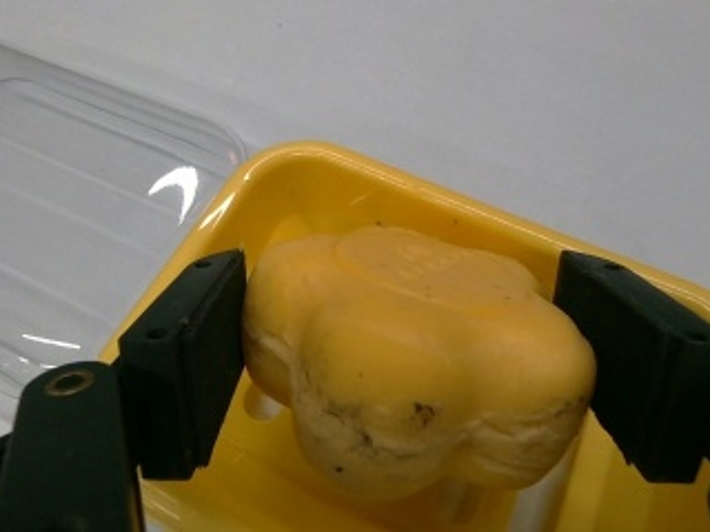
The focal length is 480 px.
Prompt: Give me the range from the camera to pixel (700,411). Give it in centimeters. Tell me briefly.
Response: From the lens, pixel (700,411) is about 6.7 cm away.

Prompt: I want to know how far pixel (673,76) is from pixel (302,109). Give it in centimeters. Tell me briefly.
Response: The distance from pixel (673,76) to pixel (302,109) is 14.2 cm.

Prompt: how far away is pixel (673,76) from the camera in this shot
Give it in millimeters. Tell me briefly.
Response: The distance between the lens and pixel (673,76) is 182 mm.

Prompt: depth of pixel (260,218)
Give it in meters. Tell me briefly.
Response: Pixel (260,218) is at a depth of 0.128 m.

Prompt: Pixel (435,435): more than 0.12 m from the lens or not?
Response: no

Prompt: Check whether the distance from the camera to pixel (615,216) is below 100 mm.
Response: no

